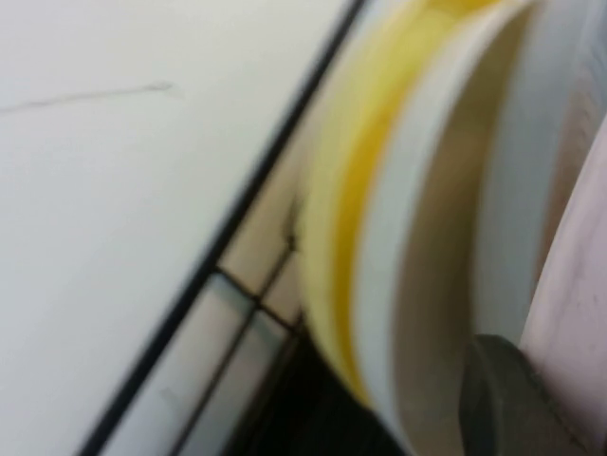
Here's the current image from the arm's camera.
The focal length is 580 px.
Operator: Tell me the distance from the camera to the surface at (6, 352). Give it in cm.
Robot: 23.0 centimetres
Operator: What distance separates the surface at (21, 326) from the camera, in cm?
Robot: 23.3 centimetres
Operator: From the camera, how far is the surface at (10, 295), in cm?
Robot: 22.8 centimetres
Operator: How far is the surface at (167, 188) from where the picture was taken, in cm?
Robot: 27.1 centimetres
